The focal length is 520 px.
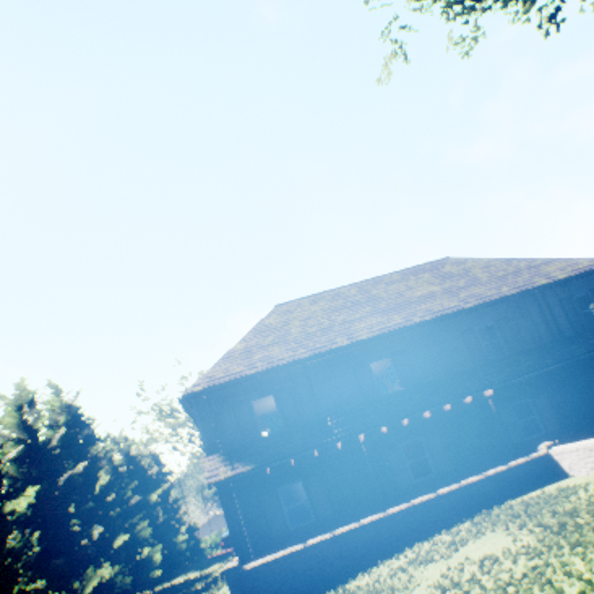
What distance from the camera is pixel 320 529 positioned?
60.2ft

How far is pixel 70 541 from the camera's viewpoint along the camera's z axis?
63.3ft

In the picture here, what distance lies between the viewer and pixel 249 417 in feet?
64.8

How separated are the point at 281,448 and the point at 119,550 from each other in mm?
11561

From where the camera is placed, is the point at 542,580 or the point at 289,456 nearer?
the point at 542,580

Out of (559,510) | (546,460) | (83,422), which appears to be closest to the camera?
(559,510)

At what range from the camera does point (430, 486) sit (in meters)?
19.2

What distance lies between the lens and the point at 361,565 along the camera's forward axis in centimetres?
1332

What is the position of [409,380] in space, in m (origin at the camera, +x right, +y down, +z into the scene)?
(4.66, 3.52, 20.77)

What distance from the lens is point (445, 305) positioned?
2261cm

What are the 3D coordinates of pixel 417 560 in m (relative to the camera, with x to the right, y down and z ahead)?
(2.89, 6.30, 11.66)

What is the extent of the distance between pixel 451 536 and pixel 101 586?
1380 centimetres

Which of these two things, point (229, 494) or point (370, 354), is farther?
point (370, 354)

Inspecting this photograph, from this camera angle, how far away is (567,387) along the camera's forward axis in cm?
2118

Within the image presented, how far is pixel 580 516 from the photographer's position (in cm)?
930

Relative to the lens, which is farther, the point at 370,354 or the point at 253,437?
the point at 370,354

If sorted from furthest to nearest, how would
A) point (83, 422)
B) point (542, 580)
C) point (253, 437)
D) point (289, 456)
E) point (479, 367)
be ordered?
point (83, 422) → point (479, 367) → point (253, 437) → point (289, 456) → point (542, 580)

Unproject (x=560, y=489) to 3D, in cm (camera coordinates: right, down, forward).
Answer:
(683, 501, 1264)

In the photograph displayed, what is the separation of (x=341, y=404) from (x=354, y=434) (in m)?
1.81

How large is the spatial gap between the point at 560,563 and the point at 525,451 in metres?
13.9

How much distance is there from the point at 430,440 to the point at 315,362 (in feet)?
18.1

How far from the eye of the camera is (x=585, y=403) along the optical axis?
2095 centimetres

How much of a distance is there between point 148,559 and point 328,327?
14.5m
